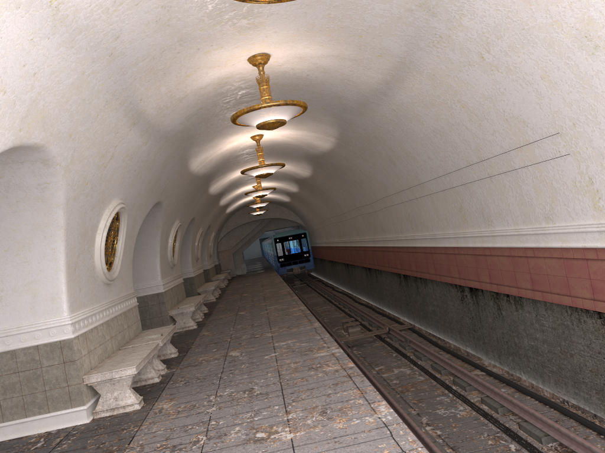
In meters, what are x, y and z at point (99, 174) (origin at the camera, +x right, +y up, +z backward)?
(-2.49, 0.64, -6.42)

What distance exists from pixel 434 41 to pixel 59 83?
3.74 m

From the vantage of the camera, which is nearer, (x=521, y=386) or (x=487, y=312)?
(x=521, y=386)

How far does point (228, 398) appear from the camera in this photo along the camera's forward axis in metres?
5.85

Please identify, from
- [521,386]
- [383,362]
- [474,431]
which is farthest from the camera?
[383,362]

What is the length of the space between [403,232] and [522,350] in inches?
186

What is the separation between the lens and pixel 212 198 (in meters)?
17.8

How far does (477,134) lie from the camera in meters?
6.70

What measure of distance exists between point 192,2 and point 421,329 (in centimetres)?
926

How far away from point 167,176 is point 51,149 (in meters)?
5.06

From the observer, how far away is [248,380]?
649 centimetres

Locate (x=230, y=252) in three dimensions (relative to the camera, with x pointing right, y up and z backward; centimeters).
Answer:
(-440, -158, -3213)

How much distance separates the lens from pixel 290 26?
5.95 m

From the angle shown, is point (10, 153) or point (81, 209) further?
point (81, 209)

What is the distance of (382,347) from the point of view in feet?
38.4

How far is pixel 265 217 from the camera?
1211 inches

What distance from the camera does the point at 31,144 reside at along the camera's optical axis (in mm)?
4514

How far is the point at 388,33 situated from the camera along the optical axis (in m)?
5.84

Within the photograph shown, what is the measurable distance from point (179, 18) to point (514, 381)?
21.5 feet

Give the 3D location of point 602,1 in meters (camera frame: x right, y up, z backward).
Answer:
(2.18, 1.63, -3.80)

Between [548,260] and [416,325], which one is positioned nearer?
[548,260]

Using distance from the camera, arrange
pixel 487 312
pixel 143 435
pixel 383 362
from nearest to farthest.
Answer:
pixel 143 435 → pixel 487 312 → pixel 383 362

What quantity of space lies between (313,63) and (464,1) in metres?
2.79
